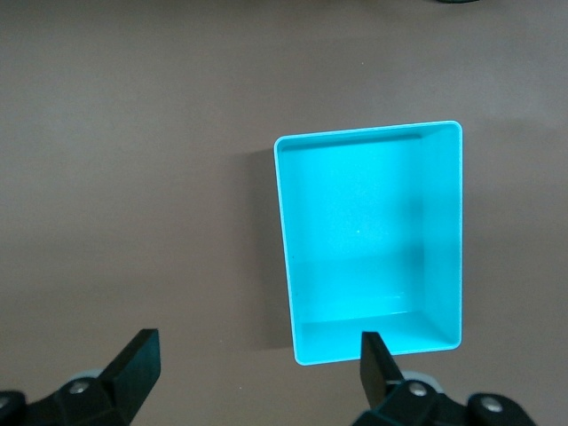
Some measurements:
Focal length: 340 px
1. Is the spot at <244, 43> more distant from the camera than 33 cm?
yes
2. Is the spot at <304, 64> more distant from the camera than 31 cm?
yes
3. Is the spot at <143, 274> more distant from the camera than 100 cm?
no
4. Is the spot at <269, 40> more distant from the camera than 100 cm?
no
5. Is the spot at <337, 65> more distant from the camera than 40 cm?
yes
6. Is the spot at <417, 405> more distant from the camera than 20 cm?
no
